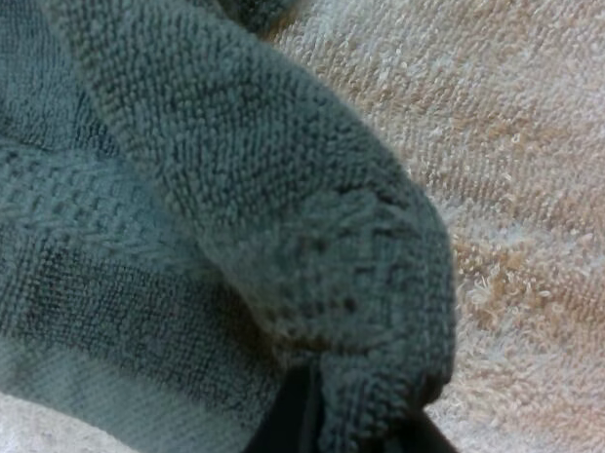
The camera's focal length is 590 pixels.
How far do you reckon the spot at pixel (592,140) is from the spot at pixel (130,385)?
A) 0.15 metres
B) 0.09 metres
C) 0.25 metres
A
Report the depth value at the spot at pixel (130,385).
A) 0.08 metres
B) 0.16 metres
B
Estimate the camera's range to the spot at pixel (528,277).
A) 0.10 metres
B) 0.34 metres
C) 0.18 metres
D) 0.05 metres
C
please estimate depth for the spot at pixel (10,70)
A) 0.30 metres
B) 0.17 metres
B
